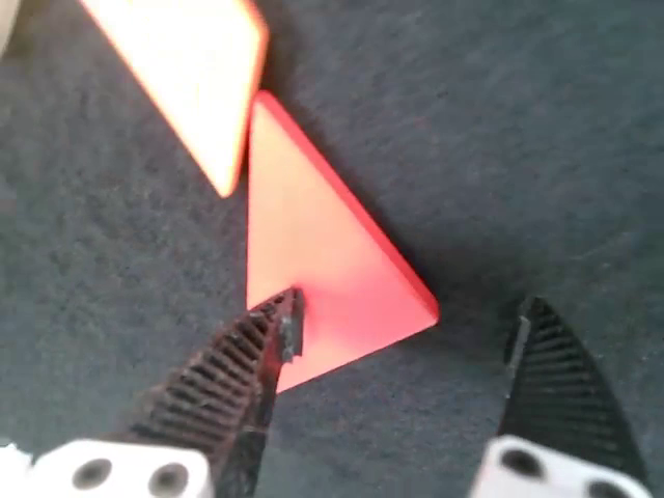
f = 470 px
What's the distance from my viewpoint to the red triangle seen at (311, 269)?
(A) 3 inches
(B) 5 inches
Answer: B
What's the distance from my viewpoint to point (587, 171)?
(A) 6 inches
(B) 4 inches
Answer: B
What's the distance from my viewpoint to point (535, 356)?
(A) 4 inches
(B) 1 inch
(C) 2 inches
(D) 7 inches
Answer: A
